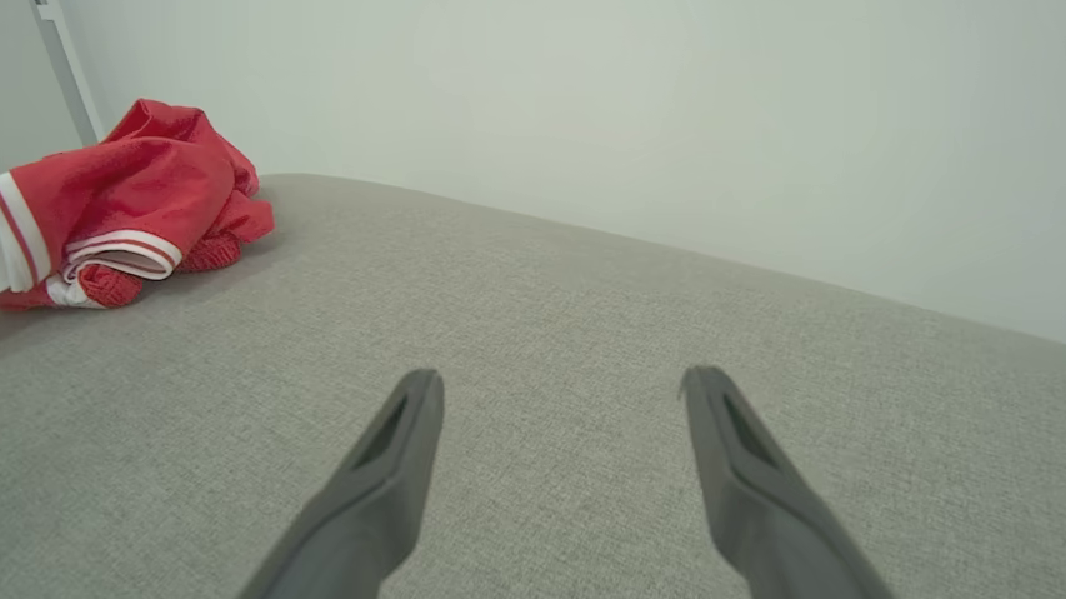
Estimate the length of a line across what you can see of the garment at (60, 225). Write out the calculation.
Physical size: about 8.5 cm
Opposite edges: (36, 162), (91, 307)
Size in pixels = sqrt((91 - 36)^2 + (307 - 162)^2) = 155 px
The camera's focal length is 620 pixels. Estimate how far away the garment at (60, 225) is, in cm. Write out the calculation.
Distance from the camera = focal length * physical size / size in pixels = 620 * 8.5 / 155 = 34.0 cm
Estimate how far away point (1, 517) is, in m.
0.247
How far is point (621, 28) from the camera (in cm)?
54.0
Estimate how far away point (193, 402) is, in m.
0.293
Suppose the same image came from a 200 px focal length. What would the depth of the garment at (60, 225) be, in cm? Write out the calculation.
Distance from the camera = focal length * physical size / size in pixels = 200 * 8.5 / 155 = 11.0 cm
